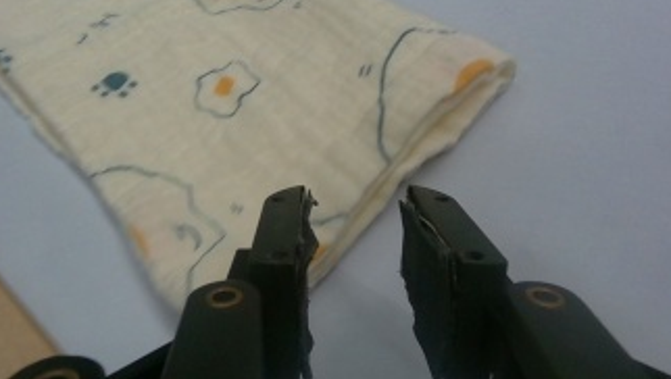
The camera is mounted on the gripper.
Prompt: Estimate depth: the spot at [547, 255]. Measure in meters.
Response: 0.141

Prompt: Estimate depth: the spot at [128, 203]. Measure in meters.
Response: 0.162

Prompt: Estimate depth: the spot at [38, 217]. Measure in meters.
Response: 0.162

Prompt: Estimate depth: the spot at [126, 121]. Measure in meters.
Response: 0.185

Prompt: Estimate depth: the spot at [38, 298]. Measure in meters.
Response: 0.145

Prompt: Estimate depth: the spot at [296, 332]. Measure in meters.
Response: 0.074

